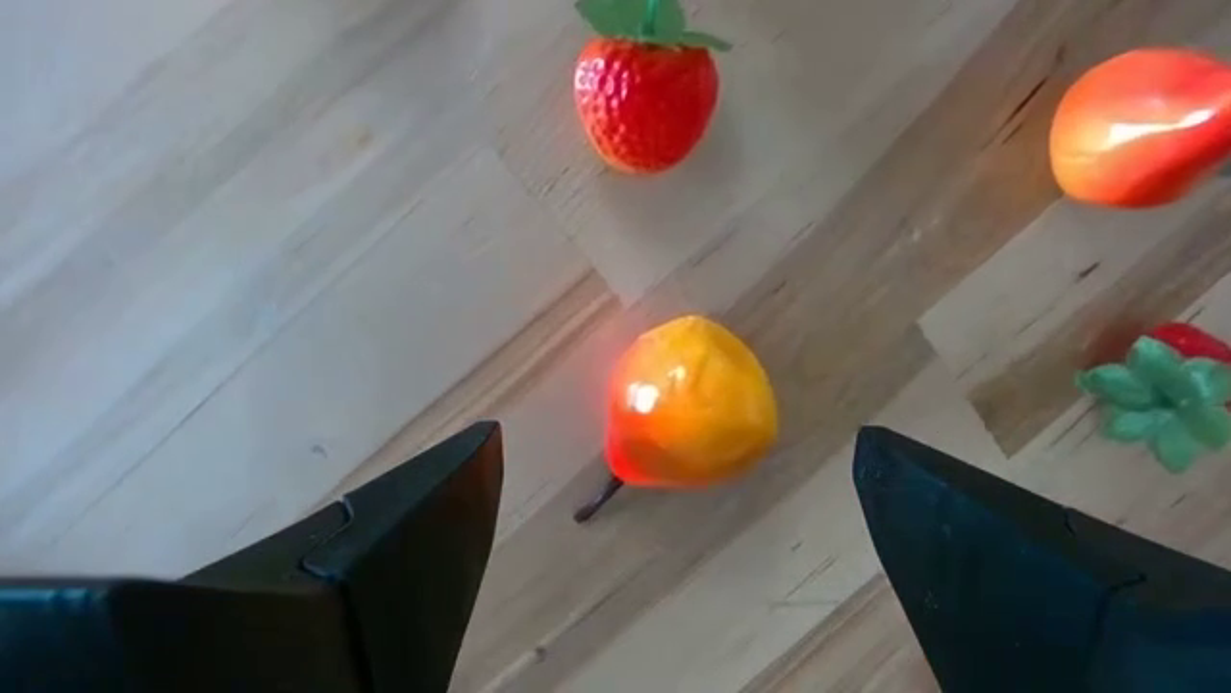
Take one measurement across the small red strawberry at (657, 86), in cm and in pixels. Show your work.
Actual size ≈ 2.6 cm
Edge pixels: (574, 86), (718, 86)
Size in pixels = 718 - 574 = 144 px
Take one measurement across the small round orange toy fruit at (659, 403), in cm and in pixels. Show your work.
Actual size ≈ 2.9 cm
Edge pixels: (640, 335), (684, 488)
Size in pixels = sqrt((684 - 640)^2 + (488 - 335)^2) = 159 px
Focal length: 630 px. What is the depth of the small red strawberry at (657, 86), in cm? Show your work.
Depth = focal length * actual size / size in pixels = 630 * 2.6 / 144 = 11.4 cm
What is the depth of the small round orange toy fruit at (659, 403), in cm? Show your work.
Depth = focal length * actual size / size in pixels = 630 * 2.9 / 159 = 11.5 cm
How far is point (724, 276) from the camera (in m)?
0.13
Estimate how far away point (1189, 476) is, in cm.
15.8
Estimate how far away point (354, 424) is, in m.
0.12
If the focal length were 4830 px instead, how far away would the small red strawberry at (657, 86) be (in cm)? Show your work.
Depth = focal length * actual size / size in pixels = 4830 * 2.6 / 144 = 87.2 cm
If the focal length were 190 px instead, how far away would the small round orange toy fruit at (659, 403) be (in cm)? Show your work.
Depth = focal length * actual size / size in pixels = 190 * 2.9 / 159 = 3.5 cm
